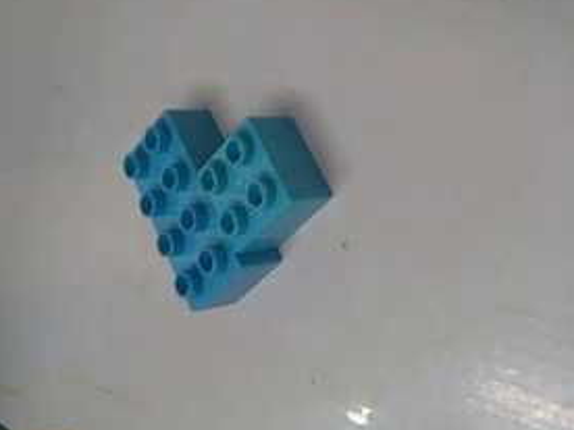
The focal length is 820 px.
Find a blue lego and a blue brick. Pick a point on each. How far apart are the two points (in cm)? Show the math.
Blue lego: at (225, 200), depth ≈ 26.1 cm
Blue brick: at (267, 185), depth ≈ 24.4 cm
Offset in the image plane ≈ 1.5 cm
Depth offset = 26.1 − 24.4 = 1.7 cm
Distance = √(offset in the image plane² + depth offset²) = √(1.5² + 1.7²) = 2.3 cm
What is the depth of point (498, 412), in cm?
22.0
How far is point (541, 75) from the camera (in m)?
0.20
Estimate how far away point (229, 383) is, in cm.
29.6
